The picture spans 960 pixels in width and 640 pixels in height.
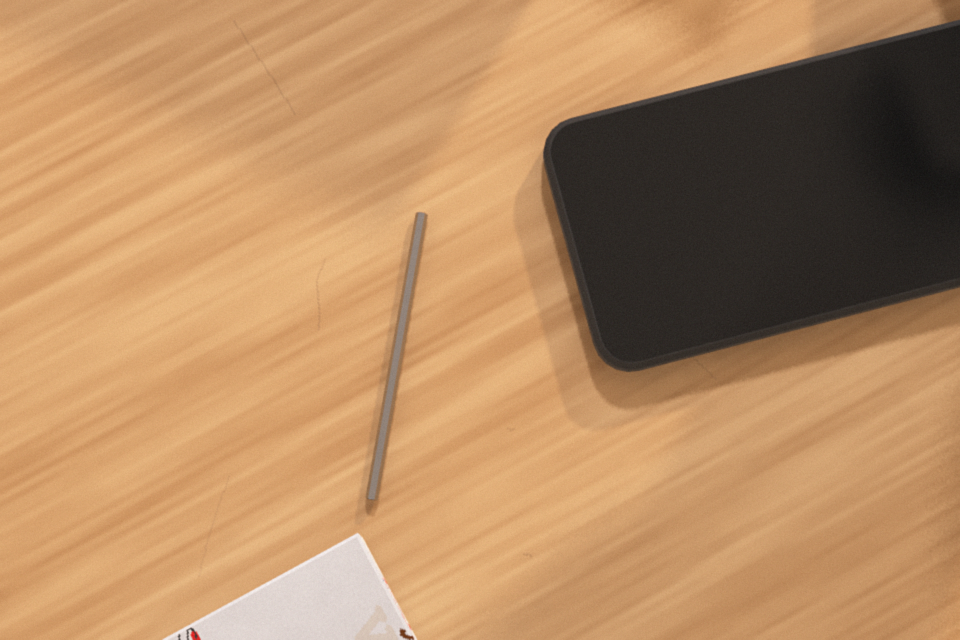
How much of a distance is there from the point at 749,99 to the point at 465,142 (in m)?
0.083

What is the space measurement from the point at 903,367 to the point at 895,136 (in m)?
0.066

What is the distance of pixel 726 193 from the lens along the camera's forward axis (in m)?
0.544

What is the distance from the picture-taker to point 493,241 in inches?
21.63

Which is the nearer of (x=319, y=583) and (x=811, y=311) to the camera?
(x=319, y=583)

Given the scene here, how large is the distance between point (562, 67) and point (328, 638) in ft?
0.587

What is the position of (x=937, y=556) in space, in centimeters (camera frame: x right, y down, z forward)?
(12.8, 6.6, 53.5)

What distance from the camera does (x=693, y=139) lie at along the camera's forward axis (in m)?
0.546

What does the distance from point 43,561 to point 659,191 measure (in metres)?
0.202

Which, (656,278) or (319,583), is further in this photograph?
(656,278)

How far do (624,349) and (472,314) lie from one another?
45mm

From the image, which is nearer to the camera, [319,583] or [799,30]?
[319,583]

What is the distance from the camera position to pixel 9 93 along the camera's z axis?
0.556 m

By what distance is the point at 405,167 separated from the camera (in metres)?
0.553

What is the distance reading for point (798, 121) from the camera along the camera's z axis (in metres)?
0.548

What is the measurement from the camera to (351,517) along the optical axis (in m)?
0.536

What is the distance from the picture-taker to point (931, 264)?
54.1 cm

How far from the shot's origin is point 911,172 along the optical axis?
545mm

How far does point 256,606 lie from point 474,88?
16.3 cm

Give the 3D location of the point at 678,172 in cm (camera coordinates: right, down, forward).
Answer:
(5.7, -4.2, 54.5)

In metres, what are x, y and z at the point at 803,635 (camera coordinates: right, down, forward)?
(0.090, 0.088, 0.531)
